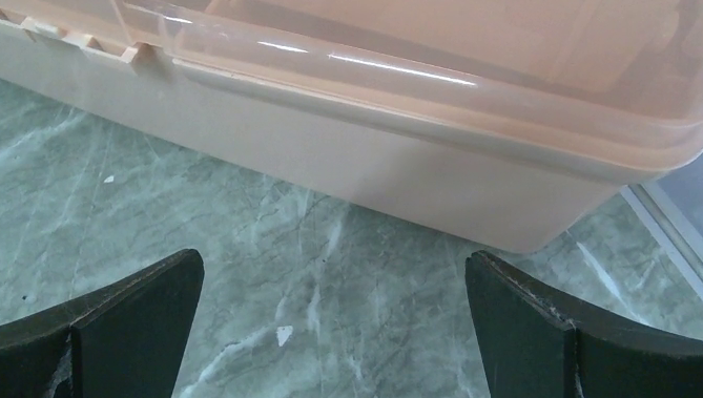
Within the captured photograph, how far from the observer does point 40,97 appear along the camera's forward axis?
28.4cm

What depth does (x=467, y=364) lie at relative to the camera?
20.4cm

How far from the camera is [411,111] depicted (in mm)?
138

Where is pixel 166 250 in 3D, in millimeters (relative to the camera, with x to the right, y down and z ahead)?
(-94, 26, 232)

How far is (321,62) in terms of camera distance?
13.6cm

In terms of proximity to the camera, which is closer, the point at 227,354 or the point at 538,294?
the point at 538,294

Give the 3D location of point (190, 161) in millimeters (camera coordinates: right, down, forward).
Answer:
(-92, -22, 260)

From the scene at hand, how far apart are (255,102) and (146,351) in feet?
0.32

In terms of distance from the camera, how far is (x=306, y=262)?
0.23 meters

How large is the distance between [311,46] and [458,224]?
0.379 feet

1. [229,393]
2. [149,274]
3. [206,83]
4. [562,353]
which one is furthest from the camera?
[229,393]

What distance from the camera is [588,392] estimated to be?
0.07 m

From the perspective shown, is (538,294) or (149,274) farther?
(149,274)

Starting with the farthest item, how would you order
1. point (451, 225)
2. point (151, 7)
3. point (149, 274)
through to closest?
1. point (451, 225)
2. point (151, 7)
3. point (149, 274)

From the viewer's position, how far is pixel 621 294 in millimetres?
221

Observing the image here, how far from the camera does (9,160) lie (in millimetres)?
260

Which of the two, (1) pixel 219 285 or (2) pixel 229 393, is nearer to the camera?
(2) pixel 229 393

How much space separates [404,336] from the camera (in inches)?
8.28

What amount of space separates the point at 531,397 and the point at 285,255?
15.3cm

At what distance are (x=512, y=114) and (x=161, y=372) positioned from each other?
11.8cm

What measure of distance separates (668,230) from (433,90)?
0.20 meters

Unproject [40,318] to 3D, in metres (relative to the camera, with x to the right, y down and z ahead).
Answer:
(-0.064, 0.025, 0.092)

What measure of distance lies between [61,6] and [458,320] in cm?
20.0
